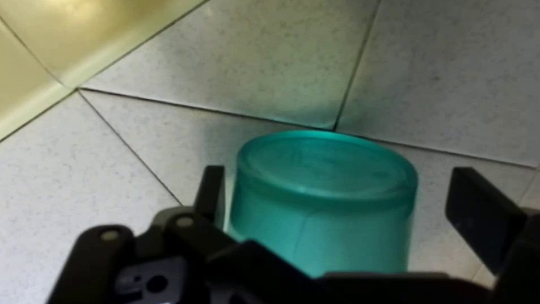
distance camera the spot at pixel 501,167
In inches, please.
8.2 inches
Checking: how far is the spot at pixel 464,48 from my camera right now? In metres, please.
0.174 metres
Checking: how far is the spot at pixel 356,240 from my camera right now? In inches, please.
5.9 inches
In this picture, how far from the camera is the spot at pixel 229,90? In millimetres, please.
169 millimetres
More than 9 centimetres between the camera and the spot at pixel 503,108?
Yes
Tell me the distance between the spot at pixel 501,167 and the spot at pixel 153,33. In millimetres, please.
173 millimetres
